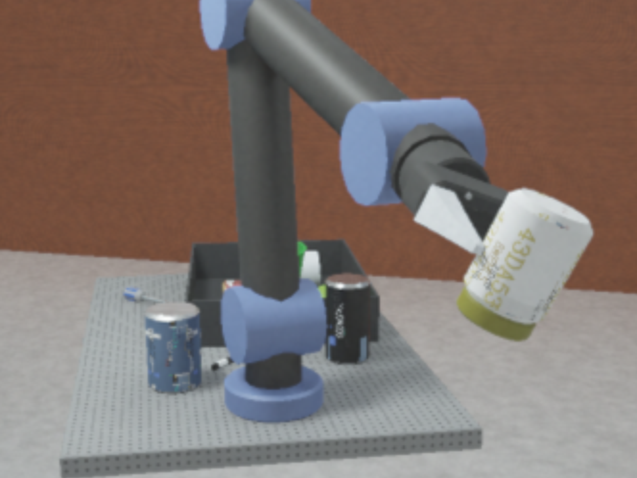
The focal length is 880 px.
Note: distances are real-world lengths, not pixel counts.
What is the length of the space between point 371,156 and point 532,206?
257 millimetres

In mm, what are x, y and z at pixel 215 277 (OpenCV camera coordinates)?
(-203, 76, 1728)

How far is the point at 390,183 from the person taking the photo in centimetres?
81.9

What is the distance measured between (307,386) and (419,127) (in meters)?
0.420

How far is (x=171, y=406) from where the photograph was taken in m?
1.126

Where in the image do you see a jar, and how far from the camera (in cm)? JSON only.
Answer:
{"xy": [522, 263], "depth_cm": 60.5}

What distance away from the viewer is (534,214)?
598mm

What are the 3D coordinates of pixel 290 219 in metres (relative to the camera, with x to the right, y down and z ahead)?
(-0.034, -0.023, 1.077)

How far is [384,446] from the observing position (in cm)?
105.6

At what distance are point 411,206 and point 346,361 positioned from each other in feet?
1.927

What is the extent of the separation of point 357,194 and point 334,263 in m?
0.886

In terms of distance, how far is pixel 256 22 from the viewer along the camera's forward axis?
1.005 metres

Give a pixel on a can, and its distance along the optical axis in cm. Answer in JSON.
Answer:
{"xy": [348, 319], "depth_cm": 125.7}

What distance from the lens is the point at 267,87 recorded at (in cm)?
104.5

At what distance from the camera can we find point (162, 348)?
45.15 inches

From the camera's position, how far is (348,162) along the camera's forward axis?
88.0 cm
